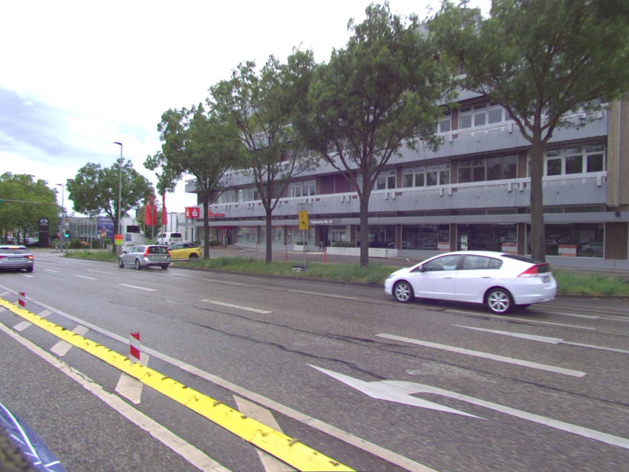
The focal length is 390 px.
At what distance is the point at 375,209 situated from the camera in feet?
110

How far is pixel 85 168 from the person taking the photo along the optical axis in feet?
120

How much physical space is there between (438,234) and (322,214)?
505 inches

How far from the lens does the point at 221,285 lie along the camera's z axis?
15.6 meters

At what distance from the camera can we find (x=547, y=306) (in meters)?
7.97

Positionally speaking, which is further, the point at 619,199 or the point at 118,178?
the point at 118,178

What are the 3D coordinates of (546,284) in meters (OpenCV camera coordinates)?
(4.83, 0.99, 7.96)

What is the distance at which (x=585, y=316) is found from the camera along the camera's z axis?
8547 mm

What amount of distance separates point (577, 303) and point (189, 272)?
21.2m

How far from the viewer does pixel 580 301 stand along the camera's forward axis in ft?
25.0

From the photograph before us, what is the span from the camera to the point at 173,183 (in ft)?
88.7

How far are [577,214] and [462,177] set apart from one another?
7.97 meters

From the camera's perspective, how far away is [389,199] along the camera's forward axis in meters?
32.5

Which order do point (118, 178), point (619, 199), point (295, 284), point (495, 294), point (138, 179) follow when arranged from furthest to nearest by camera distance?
point (138, 179) → point (118, 178) → point (619, 199) → point (295, 284) → point (495, 294)

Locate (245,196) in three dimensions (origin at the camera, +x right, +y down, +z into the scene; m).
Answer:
(-8.84, -4.86, 50.59)

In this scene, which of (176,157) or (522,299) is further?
(176,157)

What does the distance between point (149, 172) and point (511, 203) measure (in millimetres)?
23164

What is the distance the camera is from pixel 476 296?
9048 mm

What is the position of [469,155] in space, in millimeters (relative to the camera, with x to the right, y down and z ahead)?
(11201, -5619, 27738)

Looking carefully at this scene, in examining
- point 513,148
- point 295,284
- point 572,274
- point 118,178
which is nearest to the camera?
point 572,274

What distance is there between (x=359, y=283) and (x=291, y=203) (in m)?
26.7

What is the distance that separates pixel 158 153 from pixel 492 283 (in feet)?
71.3

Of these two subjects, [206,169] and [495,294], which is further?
[206,169]
